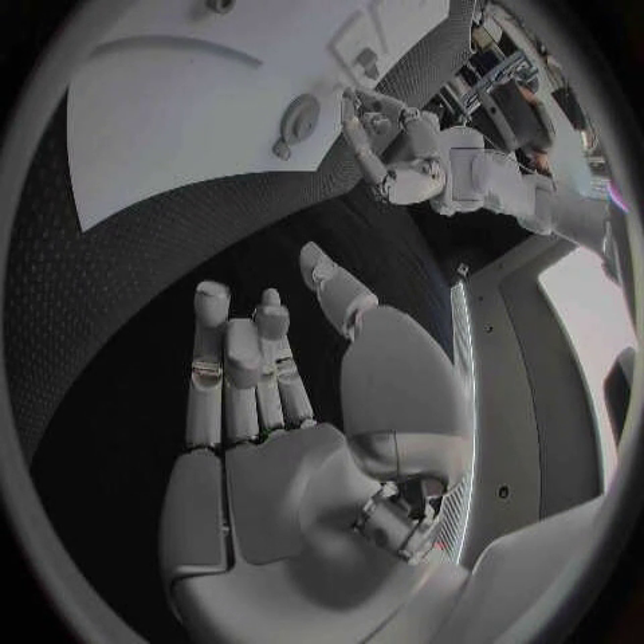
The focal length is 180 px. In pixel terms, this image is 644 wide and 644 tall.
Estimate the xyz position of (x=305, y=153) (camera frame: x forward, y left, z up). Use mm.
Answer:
(260, 21, 232)

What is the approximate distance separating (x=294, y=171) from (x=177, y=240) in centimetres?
22.1

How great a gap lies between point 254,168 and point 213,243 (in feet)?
0.40

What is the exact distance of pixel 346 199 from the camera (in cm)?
143.4

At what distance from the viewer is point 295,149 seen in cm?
23.3

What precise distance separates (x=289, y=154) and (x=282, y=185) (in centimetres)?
10.1

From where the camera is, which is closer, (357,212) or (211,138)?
(211,138)

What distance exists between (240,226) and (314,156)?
17.7cm

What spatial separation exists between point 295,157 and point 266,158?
2.74 inches

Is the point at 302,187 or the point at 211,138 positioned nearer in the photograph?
the point at 211,138

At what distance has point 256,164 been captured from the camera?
19.9cm

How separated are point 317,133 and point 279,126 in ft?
0.31

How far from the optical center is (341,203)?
1.39 metres

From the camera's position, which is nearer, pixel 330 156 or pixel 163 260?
pixel 163 260

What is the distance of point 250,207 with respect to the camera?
0.27m

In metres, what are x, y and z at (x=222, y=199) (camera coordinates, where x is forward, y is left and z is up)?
(0.203, 0.129, 0.132)

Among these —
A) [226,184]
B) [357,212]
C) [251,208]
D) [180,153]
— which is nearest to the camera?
[180,153]

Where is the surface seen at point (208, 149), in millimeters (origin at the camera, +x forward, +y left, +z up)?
(125, 106, 134)

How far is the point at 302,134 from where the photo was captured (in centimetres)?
18.7

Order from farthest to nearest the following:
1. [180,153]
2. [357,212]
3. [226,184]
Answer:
[357,212], [226,184], [180,153]

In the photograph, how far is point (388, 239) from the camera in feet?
5.21

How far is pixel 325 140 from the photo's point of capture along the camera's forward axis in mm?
268

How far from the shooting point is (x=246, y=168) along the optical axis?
190 mm
